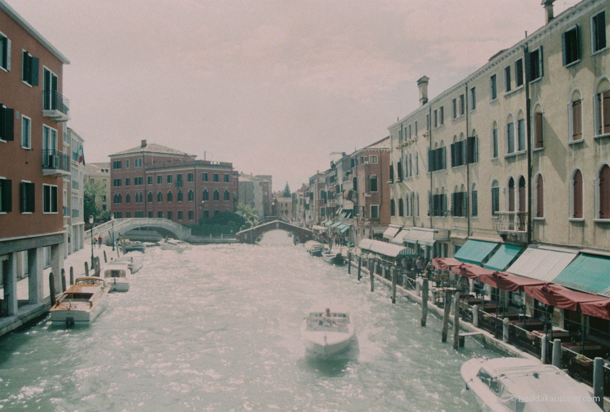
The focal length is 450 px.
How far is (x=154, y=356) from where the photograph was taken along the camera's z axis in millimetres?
17297

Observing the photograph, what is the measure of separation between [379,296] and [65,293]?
17.6 metres

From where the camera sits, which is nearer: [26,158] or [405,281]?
[26,158]

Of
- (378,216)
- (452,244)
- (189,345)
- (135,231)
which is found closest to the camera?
(189,345)

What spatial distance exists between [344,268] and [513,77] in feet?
84.4

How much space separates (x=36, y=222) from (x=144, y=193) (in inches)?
2301

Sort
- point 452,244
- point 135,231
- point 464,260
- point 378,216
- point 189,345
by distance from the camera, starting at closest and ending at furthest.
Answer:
1. point 189,345
2. point 464,260
3. point 452,244
4. point 378,216
5. point 135,231

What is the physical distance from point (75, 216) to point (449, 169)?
38836mm

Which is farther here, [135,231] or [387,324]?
[135,231]

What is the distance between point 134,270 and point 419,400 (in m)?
30.7

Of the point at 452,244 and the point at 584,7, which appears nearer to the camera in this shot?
the point at 584,7

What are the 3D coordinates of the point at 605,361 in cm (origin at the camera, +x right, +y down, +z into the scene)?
(740, 384, 1111)

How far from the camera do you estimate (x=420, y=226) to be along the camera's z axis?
32.1 metres

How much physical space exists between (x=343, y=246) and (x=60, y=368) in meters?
42.7

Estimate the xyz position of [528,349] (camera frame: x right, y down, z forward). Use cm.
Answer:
(713, 458, 1438)

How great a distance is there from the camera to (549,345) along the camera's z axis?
1308 cm

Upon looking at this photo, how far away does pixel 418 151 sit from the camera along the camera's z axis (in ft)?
107

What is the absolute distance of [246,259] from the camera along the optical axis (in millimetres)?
49406

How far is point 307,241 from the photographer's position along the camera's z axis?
68062mm

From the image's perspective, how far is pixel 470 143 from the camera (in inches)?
962

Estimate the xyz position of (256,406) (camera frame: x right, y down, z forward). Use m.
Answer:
(-1.40, 5.77, 12.95)

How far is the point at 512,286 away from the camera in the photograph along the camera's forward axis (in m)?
15.5

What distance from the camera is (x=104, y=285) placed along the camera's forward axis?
81.4 feet
